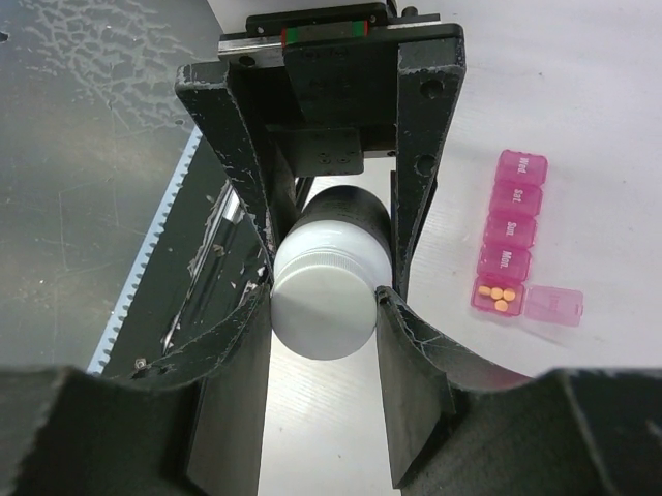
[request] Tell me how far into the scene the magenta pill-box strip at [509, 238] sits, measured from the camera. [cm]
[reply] ~33.2 centimetres.
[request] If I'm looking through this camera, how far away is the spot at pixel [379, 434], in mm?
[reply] ~332 millimetres.
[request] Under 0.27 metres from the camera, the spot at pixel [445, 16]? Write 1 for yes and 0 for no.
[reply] 0
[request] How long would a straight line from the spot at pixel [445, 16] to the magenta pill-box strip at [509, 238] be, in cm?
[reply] ~24.7 centimetres.
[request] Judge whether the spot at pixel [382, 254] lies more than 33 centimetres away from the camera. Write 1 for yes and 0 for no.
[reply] 0
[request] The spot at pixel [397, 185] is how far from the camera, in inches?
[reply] ~6.4 inches.
